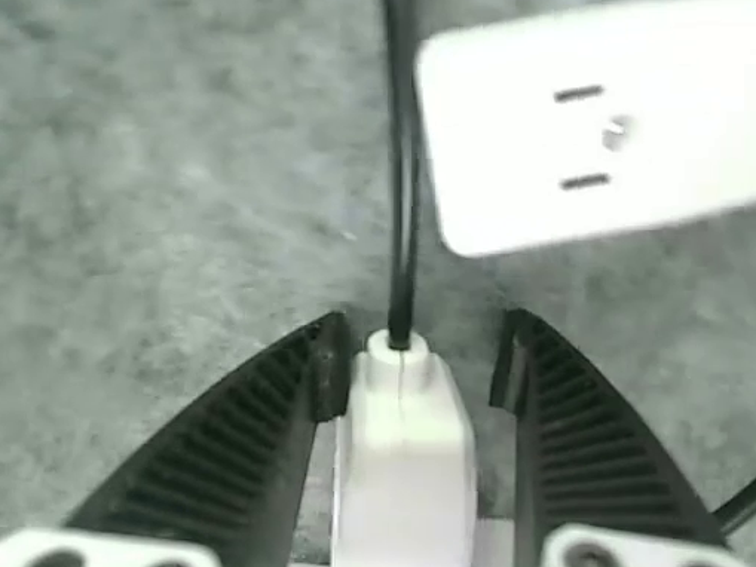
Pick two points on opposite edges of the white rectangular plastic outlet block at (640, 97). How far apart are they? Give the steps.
True size ≈ 4.4 cm
Endpoints: (625, 2), (662, 225)
Size in the image = √((662 - 625)² + (225 - 2)²) = 226 px
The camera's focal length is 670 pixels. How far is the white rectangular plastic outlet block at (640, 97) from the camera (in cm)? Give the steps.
Distance from the camera = focal length · true size / size in the image = 670 · 4.4 / 226 = 13.0 cm
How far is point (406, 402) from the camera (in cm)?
12.7
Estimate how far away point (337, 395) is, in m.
0.129
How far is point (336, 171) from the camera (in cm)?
13.4
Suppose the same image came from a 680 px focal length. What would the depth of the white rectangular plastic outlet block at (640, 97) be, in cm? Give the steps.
Distance from the camera = focal length · true size / size in the image = 680 · 4.4 / 226 = 13.2 cm
